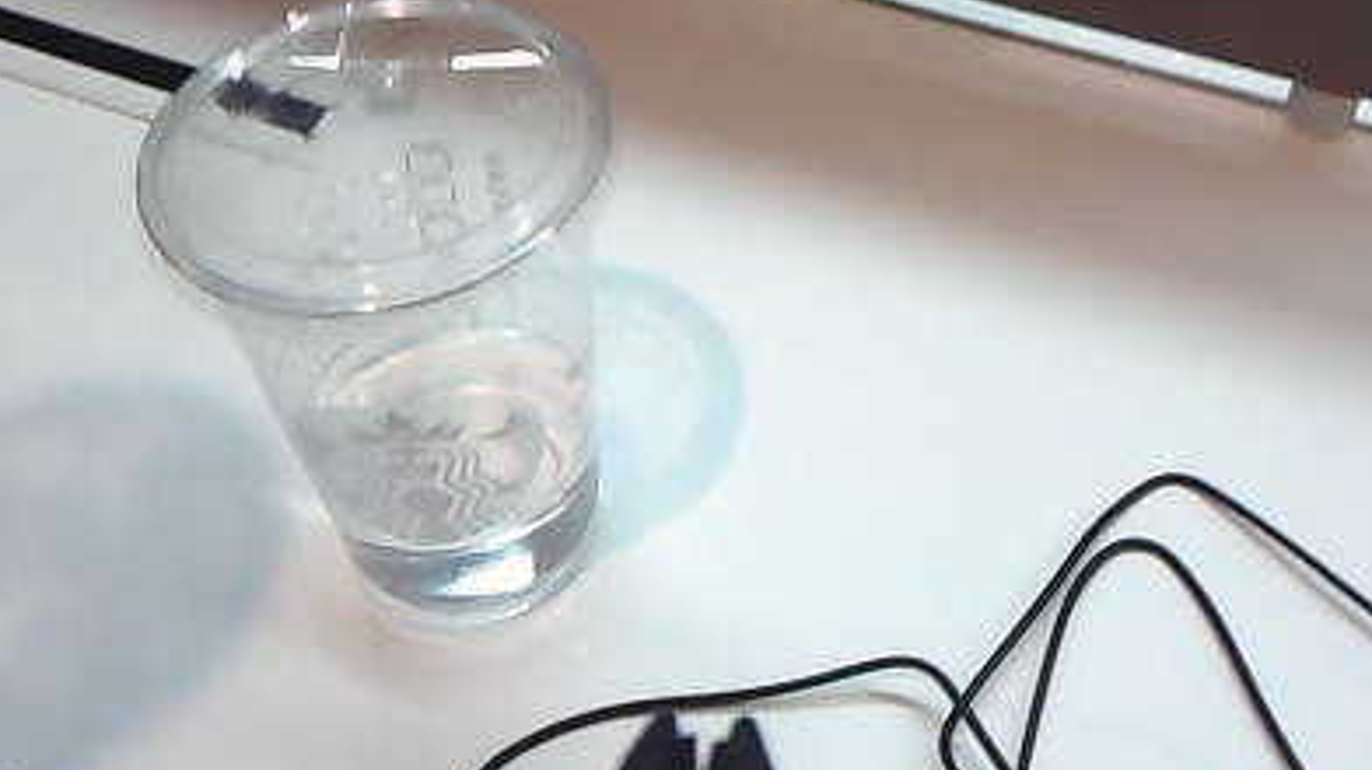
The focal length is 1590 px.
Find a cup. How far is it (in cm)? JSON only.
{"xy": [369, 180], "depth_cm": 32.5}
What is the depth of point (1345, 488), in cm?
44.9
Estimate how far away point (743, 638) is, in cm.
41.3
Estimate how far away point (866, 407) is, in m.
0.466
